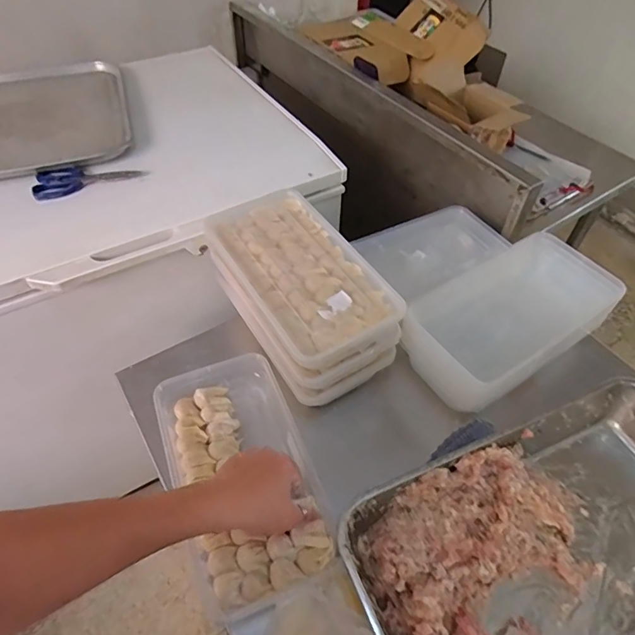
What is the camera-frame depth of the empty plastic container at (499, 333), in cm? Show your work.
Edges: (422, 379), (596, 263)
Real size parallel to the image plane ≈ 32.6 cm
Apparent size = √((596 − 422)² + (379 − 263)²) = 209 px
Focal length ≈ 460 px
Depth = focal length × real size ÷ apparent size = 460 × 32.6 ÷ 209 = 71.8 cm
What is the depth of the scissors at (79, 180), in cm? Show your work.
Edges: (31, 191), (147, 172)
Real size parallel to the image plane ≈ 20.8 cm
Apparent size = √((147 − 31)² + (191 − 172)²) = 118 px
Depth = focal length × real size ÷ apparent size = 460 × 20.8 ÷ 118 = 81.1 cm
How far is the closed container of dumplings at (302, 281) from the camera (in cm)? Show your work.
Edges: (259, 198), (372, 357)
Real size parallel to the image plane ≈ 29.7 cm
Apparent size = √((372 − 259)² + (357 − 198)²) = 195 px
Depth = focal length × real size ÷ apparent size = 460 × 29.7 ÷ 195 = 70.1 cm
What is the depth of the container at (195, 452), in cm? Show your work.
Edges: (207, 366), (272, 606)
Real size parallel to the image plane ≈ 34.2 cm
Apparent size = √((272 − 207)² + (606 − 366)²) = 249 px
Depth = focal length × real size ÷ apparent size = 460 × 34.2 ÷ 249 = 63.2 cm
